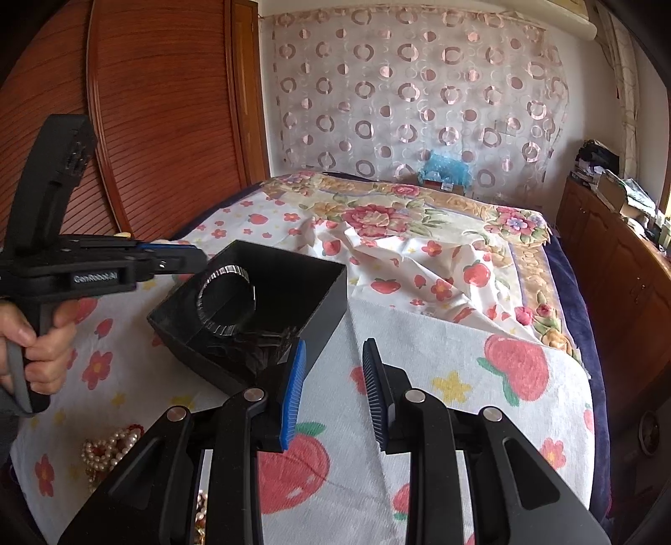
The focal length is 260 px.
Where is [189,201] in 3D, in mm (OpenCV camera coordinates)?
(-620, -345, 943)

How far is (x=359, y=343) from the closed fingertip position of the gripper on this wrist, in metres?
0.10

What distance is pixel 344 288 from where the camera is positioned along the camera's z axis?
0.22m

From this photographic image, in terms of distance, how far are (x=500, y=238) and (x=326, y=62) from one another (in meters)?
1.73

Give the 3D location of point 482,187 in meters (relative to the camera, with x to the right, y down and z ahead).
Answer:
(1.083, -0.699, 1.577)

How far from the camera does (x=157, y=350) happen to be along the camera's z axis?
0.699 feet

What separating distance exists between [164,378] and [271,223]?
814 millimetres

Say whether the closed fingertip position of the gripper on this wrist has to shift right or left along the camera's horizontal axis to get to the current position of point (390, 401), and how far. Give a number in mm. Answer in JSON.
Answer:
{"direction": "right", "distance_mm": 17}

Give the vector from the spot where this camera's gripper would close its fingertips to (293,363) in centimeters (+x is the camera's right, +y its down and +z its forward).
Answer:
(-1.7, -0.5, -3.2)

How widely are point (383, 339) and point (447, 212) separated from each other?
0.98m

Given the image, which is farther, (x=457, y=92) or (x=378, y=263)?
(x=457, y=92)

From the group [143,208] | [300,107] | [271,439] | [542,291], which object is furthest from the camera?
[300,107]

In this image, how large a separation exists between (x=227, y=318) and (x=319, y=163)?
2.04m

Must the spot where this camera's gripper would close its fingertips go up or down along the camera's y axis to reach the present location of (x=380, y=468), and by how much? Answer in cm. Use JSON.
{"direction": "down", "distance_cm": 8.7}

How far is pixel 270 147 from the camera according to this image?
2045 millimetres

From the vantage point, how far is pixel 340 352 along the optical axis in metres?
0.21

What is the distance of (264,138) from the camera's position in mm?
1972

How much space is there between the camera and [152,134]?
2.153 ft

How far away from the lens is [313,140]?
74.20 inches

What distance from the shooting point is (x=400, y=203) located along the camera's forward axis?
1.09 m

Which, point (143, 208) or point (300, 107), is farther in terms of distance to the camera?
point (300, 107)

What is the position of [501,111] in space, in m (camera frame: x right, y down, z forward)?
(1.138, -1.161, 1.184)

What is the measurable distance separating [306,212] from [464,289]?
71.3 cm

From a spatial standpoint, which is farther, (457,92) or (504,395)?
(457,92)

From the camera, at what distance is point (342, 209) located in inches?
41.90

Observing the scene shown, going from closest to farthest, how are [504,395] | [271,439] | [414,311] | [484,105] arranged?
1. [271,439]
2. [504,395]
3. [414,311]
4. [484,105]

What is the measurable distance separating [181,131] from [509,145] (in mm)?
1936
